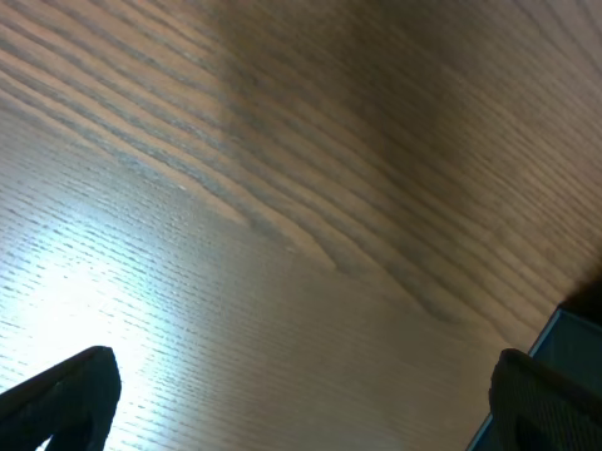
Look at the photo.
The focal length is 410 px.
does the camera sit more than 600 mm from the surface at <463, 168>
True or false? false
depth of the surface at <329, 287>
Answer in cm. 25.8 cm
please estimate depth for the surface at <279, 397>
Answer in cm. 26.8 cm
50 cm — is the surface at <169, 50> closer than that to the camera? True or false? true
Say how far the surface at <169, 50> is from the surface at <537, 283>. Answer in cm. 28.9 cm
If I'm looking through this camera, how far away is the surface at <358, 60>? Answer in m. 0.232 m
